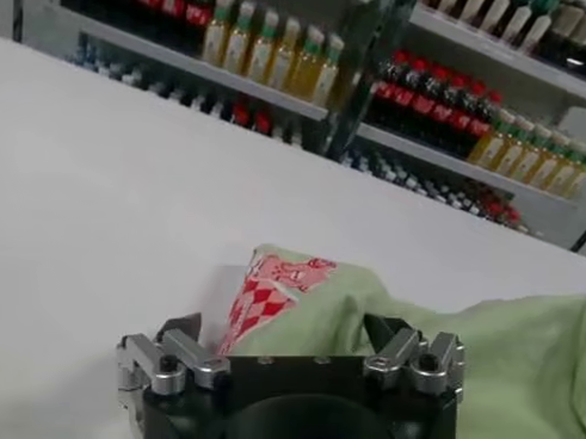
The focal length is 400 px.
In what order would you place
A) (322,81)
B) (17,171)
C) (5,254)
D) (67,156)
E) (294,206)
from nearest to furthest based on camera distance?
(5,254), (17,171), (67,156), (294,206), (322,81)

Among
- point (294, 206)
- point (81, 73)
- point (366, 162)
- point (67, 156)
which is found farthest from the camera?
point (366, 162)

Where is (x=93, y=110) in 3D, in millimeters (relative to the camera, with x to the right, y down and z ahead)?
(-230, -126, 437)

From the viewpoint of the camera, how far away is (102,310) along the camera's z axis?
22.4cm

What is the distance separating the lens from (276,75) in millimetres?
1225

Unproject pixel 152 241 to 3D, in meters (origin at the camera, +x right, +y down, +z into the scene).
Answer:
(-0.108, 0.017, 0.293)

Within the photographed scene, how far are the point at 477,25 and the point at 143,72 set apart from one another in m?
1.088

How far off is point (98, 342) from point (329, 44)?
120.6 centimetres

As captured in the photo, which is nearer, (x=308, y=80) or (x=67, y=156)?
(x=67, y=156)

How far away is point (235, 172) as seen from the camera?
0.447 meters

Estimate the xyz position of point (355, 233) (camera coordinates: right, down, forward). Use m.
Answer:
(0.067, 0.015, 0.440)

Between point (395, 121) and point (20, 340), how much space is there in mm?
1302

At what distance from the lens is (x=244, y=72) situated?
123.0 cm

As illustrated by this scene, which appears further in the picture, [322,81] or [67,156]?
[322,81]

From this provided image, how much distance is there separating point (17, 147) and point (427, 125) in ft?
4.120

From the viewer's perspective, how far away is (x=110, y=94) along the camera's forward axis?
49.0 centimetres

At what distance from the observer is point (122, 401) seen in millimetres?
186

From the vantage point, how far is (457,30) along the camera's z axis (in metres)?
1.193

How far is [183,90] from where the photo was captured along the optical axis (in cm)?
138.4

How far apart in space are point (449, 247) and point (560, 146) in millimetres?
1162

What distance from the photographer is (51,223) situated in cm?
26.4

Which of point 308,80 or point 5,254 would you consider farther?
point 308,80

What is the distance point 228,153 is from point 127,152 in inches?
5.11
